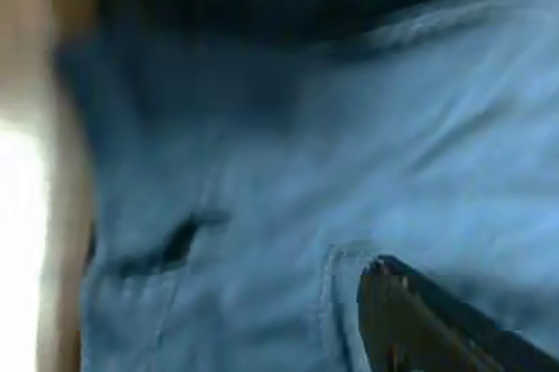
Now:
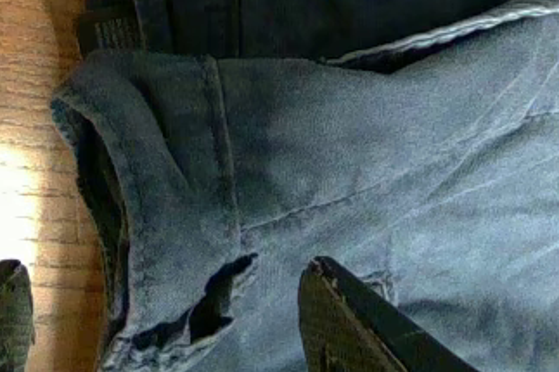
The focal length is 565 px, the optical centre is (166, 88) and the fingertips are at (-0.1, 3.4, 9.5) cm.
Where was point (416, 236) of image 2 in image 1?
[393, 211]
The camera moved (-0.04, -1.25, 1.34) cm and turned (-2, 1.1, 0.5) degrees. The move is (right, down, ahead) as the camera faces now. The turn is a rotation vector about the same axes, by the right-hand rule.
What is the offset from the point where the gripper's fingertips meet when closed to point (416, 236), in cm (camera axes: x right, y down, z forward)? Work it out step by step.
Same point in image 1: (393, 211)
Lens distortion: small
Corrected for the turn = (393, 211) rotated by (2, -1.1, -0.5) degrees = (380, 188)
Parallax in y = 188 - 236 = -48 px
Pixels from centre = 188 - 88 = 100 px
Depth = (focal length * move down - pixels from centre * move ahead) / parallax = (565 * (-1.25) - 100 * 1.34) / (-48) = (-706.25 - 134) / (-48) = -840.25 / (-48) = 17.5 cm
Right of the camera = (x - centre x) * depth / focal length = (416 - 166) * 17.5 / 565 = 7.7 cm
Down from the camera = (y - centre y) * depth / focal length = (236 - 88) * 17.5 / 565 = 4.6 cm
Offset = (right, down, depth) - fingertips = (7.7, 4.6, 17.5) - (-0.1, 3.4, 9.5) = (7.8, 1.2, 8.0) cm
Would the fingertips close on that exact spot? no
